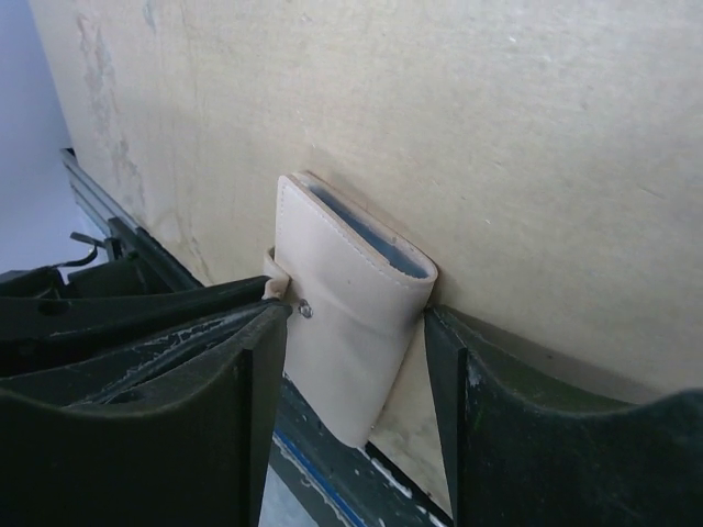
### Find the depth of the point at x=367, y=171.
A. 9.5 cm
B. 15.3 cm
B

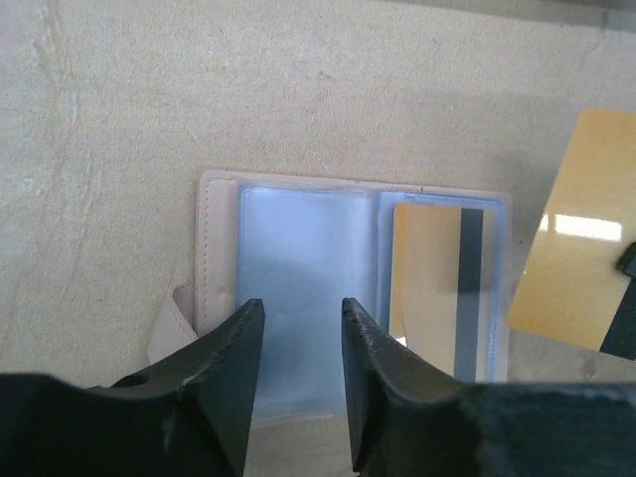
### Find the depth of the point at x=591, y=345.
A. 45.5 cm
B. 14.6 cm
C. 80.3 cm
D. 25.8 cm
B

